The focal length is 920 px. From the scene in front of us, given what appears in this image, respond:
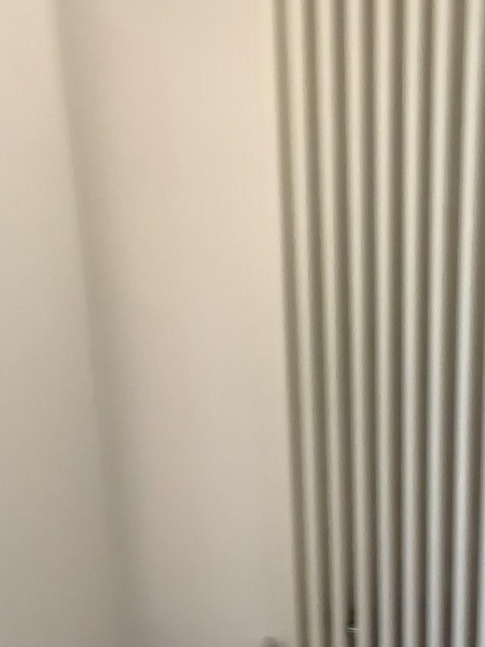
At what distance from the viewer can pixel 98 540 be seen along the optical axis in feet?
6.10

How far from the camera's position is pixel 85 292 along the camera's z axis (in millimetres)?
1764

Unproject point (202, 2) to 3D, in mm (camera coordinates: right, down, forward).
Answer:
(-68, -547, 1550)

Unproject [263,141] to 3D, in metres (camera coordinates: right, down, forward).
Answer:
(0.04, -0.32, 1.59)

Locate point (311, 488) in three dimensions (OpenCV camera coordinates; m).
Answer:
(0.13, 0.31, 1.76)

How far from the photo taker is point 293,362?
1671 millimetres

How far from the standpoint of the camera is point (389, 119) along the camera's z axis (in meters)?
1.45

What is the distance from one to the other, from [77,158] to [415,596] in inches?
40.7

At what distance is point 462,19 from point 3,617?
3.86 ft

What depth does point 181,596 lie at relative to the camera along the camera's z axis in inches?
79.0

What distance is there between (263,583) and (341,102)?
3.31ft

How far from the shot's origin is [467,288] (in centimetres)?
154

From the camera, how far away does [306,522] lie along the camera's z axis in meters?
1.81

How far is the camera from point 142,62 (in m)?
1.62

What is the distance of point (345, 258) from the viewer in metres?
1.57
